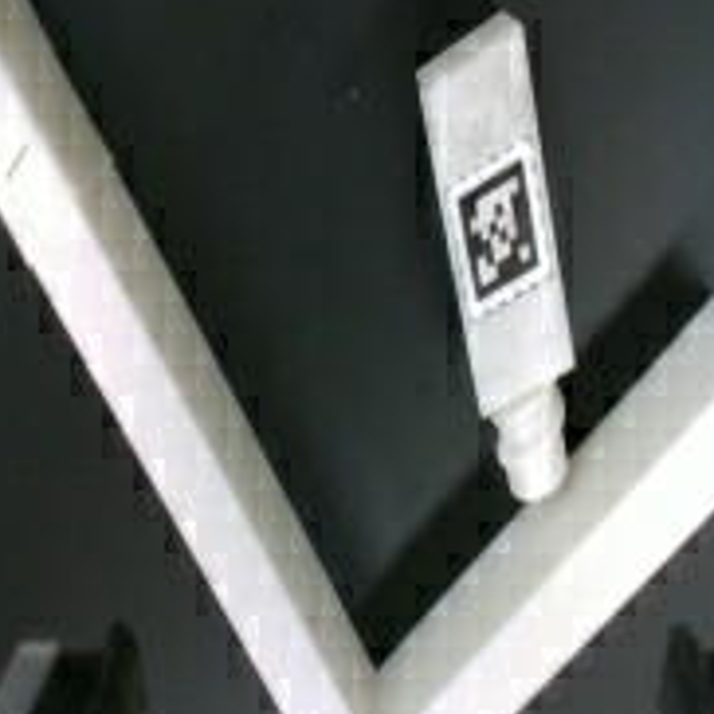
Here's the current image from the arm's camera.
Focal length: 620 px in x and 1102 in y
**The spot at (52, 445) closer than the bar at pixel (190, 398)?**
No.

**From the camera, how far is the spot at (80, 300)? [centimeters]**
Approx. 19.5 centimeters.

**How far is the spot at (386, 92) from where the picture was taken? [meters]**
Approx. 0.207 meters.

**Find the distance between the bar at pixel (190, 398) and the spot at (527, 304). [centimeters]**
Approx. 11.0 centimeters.

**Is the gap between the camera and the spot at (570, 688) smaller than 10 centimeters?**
No.

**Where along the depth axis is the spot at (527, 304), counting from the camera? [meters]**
Approx. 0.189 meters.

